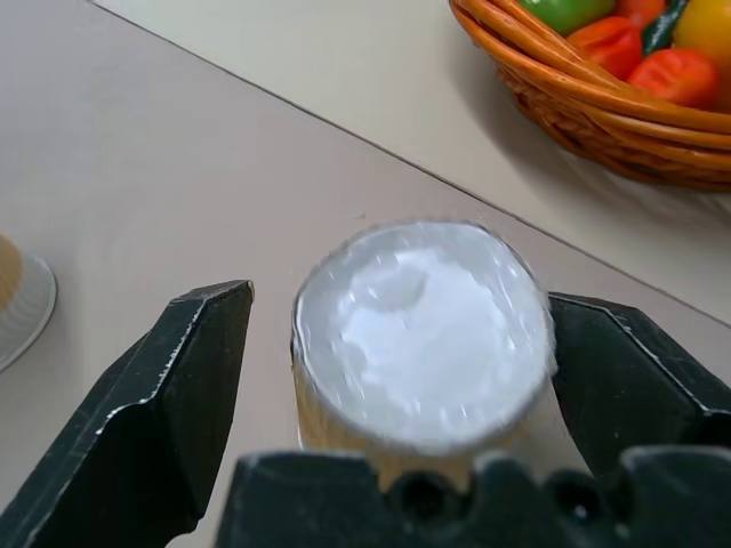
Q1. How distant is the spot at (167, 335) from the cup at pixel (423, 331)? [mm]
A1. 46 millimetres

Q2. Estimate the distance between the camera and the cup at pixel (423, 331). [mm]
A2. 88 millimetres

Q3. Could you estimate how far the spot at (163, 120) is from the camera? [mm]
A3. 272 millimetres

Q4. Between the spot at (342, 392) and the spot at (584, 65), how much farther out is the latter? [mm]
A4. 98 millimetres

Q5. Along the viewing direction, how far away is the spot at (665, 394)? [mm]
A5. 64 millimetres

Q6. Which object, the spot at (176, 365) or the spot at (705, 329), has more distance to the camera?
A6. The spot at (705, 329)

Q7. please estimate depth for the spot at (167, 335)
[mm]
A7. 68 millimetres

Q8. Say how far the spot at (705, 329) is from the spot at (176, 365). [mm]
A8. 193 millimetres

